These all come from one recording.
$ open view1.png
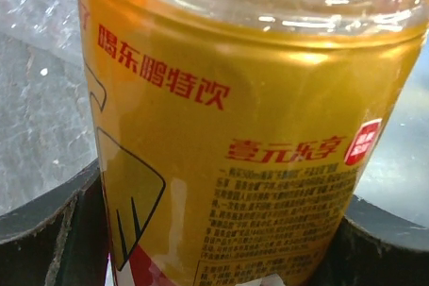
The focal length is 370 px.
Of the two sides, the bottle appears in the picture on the left.
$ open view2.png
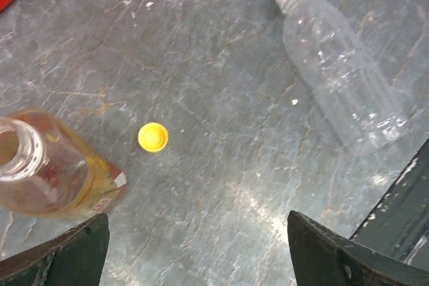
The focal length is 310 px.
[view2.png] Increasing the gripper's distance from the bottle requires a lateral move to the left.
